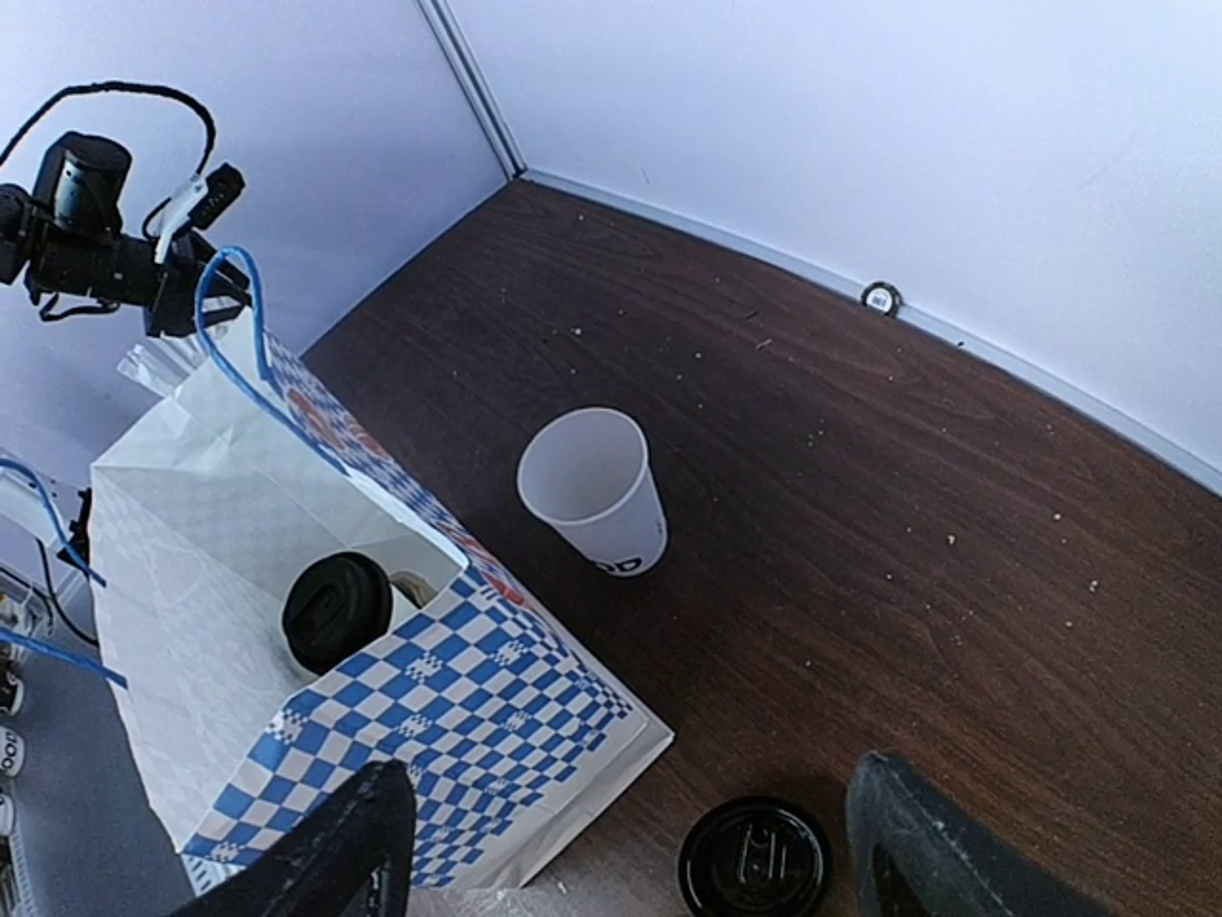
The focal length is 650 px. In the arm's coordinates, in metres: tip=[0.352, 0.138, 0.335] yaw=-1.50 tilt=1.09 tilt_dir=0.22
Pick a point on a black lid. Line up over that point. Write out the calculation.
Black lid: pixel (757, 854)
Going straight down, the gripper lands at: (773, 851)
Offset right in the image ≈ -0.009 m
Offset up in the image ≈ -0.001 m
Image right, in the arm's axes = (cos(yaw), sin(yaw)) = (cos(-1.50), sin(-1.50)) = (0.071, -0.997)
Image up, in the arm's axes = (-sin(yaw), cos(yaw)) = (0.997, 0.071)
Move = offset right · image right + offset up · image up = -0.009 · (0.071, -0.997) + (-0.001) · (0.997, 0.071) = (-0.002, 0.009) m
Goal = tip + move = (0.352, 0.138) + (-0.002, 0.009) = (0.350, 0.147) m
Distance to move = √((-0.002)² + 0.009²) = 0.009 m
Lined up already (within 0.02 m)? 0.009 < 0.02, so yes
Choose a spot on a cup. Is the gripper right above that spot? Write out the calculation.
Cup: pixel (583, 469)
Going straight down, the gripper lands at: (773, 851)
Offset right in the image ≈ -0.100 m
Offset up in the image ≈ 0.257 m
Image right, in the arm's axes = (cos(yaw), sin(yaw)) = (cos(-1.50), sin(-1.50)) = (0.071, -0.997)
Image up, in the arm's axes = (-sin(yaw), cos(yaw)) = (0.997, 0.071)
Move = offset right · image right + offset up · image up = -0.100 · (0.071, -0.997) + 0.257 · (0.997, 0.071) = (0.249, 0.118) m
Goal = tip + move = (0.352, 0.138) + (0.249, 0.118) = (0.601, 0.256) m
Distance to move = √(0.249² + 0.118²) = 0.276 m
Lined up (within 0.02 m)? 0.276 ≥ 0.02, so no
